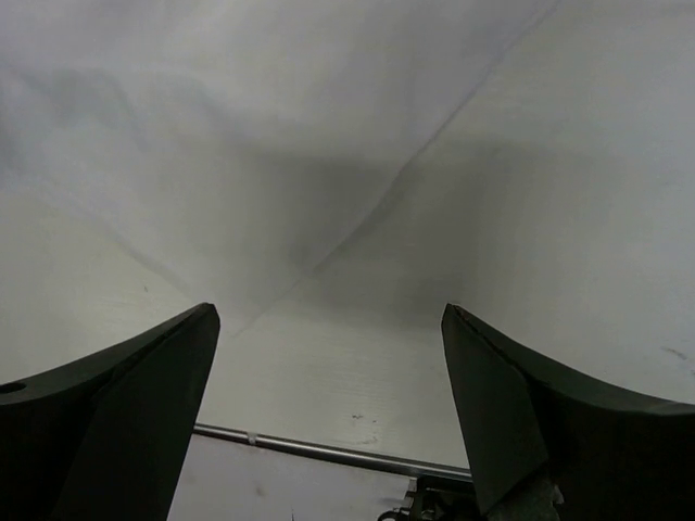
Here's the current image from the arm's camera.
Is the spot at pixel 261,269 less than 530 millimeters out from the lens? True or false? true
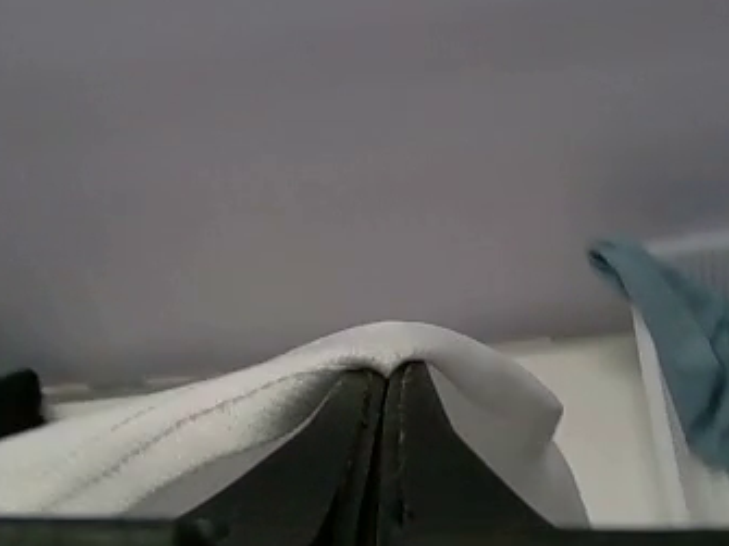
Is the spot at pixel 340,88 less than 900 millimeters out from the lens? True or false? true
